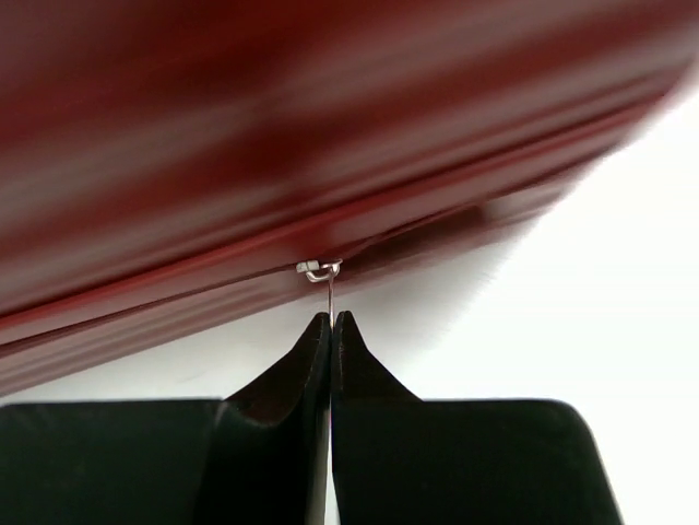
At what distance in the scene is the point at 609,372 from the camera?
9.10 inches

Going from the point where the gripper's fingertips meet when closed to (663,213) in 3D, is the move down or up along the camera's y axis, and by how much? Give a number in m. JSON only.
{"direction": "up", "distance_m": 0.047}

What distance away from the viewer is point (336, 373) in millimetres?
91

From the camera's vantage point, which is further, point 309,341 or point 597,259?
point 597,259

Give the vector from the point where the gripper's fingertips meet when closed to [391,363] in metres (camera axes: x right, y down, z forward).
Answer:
(0.030, 0.039, 0.098)

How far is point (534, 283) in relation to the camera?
0.249 meters

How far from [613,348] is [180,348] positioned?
9.77 inches

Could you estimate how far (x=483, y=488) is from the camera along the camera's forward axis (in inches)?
1.16

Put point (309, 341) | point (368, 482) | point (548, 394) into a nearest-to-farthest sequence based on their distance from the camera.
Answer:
1. point (368, 482)
2. point (309, 341)
3. point (548, 394)

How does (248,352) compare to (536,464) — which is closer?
(536,464)

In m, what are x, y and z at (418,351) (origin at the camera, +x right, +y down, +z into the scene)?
(0.041, 0.051, 0.246)

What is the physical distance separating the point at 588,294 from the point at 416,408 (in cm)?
24.8

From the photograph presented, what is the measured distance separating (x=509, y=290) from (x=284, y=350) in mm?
136

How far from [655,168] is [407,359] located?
0.188 meters

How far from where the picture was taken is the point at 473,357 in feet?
0.794

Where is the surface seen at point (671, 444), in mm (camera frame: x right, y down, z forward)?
(167, 94, 218)

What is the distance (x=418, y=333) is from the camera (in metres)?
0.249

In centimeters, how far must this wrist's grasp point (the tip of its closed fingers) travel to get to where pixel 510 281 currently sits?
14.3

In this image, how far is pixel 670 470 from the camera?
0.215m

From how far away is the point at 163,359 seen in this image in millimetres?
260

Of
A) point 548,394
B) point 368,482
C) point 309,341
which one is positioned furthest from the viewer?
point 548,394

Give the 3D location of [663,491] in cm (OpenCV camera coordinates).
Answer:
(15.9, 11.6, 21.4)

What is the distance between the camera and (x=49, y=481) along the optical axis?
0.100 ft

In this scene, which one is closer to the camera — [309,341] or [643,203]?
[309,341]

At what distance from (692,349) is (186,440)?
28.1 centimetres

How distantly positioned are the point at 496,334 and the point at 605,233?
0.291ft

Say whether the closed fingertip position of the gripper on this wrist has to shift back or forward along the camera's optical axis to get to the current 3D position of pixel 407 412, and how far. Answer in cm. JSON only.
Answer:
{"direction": "back", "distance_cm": 11.6}
